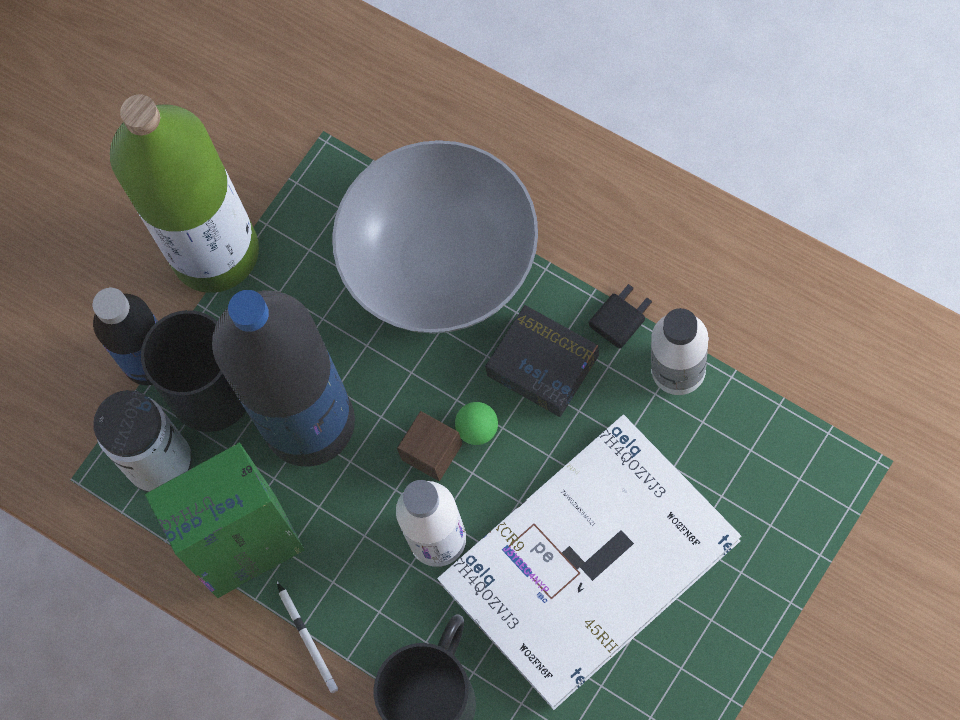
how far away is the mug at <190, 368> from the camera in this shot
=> 1.93 m
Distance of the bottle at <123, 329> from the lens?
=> 1.82 m
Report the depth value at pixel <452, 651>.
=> 1.81 m
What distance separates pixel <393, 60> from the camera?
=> 2.03 m
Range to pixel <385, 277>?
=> 1.94 m
